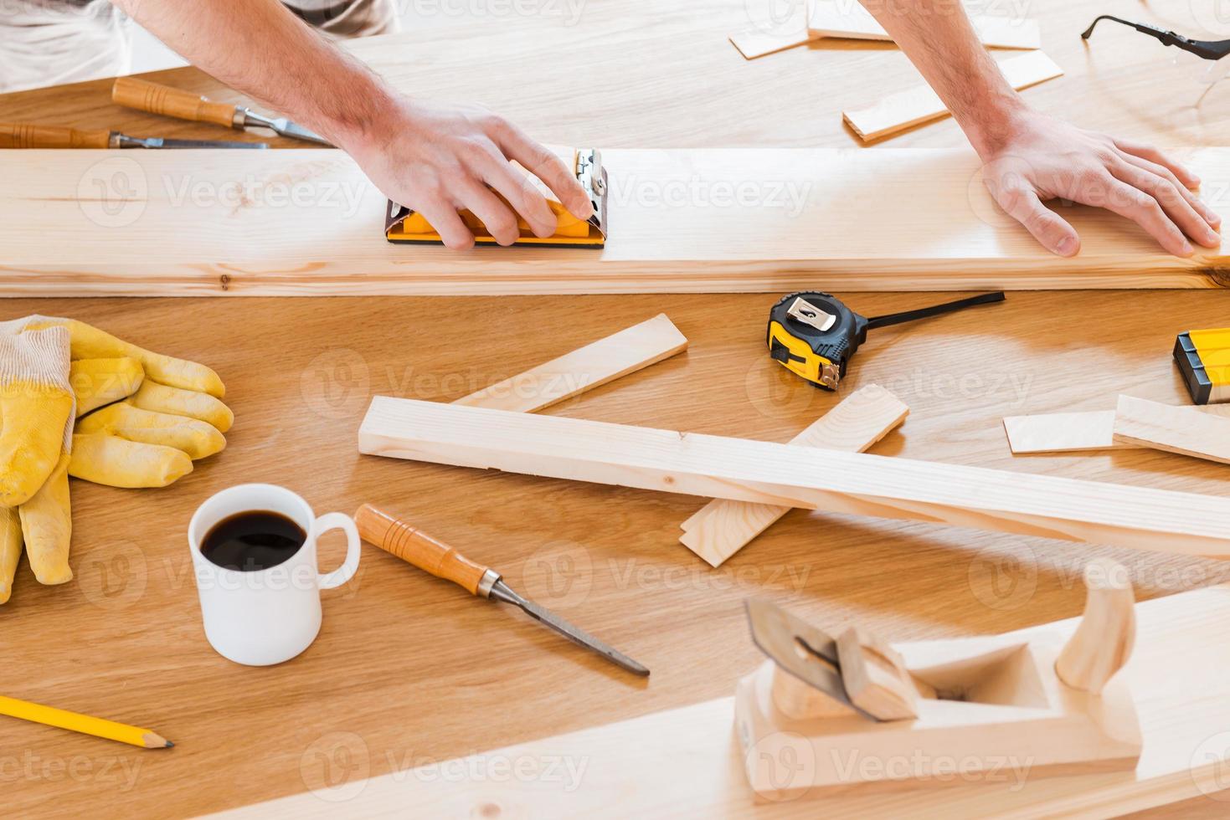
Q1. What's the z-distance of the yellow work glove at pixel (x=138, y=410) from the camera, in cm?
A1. The depth is 111.7 cm.

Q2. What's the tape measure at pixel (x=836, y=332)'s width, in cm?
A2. Close to 7.0 cm.

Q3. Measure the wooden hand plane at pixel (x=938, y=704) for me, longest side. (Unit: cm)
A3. About 22.1 cm, I think.

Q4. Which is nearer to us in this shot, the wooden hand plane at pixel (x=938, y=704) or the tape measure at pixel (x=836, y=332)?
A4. Closer: the wooden hand plane

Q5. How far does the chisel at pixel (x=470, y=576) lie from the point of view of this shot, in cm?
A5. The camera is 103.8 cm from the chisel at pixel (x=470, y=576).

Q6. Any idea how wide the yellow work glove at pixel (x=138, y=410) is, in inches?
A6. Best guess: 4.1 in.

